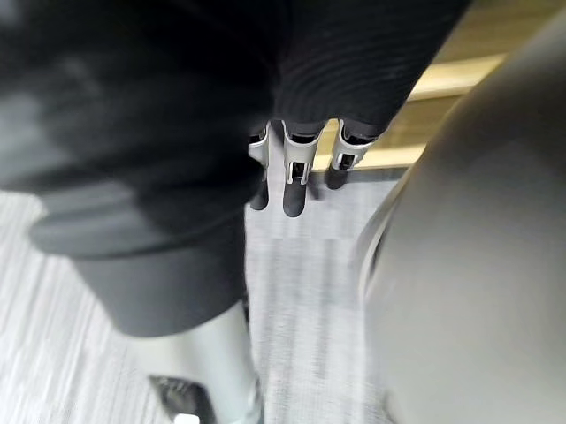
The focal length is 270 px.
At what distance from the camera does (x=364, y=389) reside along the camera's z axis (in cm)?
48.5

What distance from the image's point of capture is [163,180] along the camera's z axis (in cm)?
4.3

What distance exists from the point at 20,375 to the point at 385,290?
114.7 cm

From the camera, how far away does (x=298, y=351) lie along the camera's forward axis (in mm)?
541

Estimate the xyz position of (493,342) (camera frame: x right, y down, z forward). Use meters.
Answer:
(0.083, 0.045, 0.101)

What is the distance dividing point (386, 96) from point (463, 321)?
0.320 feet

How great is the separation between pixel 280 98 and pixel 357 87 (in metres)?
0.019

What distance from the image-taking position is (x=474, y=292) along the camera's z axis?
0.108 m

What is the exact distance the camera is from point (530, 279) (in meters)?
0.091

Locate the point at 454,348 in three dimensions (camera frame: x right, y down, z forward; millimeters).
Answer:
(78, 55, 117)

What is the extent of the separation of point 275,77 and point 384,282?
0.144 m

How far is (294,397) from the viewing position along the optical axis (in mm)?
523

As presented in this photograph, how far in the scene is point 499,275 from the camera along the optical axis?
0.100 meters

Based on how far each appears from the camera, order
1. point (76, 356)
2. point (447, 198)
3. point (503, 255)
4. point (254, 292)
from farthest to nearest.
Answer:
1. point (76, 356)
2. point (254, 292)
3. point (447, 198)
4. point (503, 255)

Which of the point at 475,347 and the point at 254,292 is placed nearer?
the point at 475,347

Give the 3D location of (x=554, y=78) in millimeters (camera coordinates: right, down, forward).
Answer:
(97, -51, 90)

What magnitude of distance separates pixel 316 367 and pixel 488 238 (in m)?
0.502

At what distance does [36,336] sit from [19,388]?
0.528 ft

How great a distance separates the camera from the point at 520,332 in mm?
92

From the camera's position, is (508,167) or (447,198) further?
(447,198)

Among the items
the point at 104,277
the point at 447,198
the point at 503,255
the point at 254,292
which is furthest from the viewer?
the point at 254,292

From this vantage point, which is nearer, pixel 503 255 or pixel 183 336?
pixel 183 336

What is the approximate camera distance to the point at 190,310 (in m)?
0.053
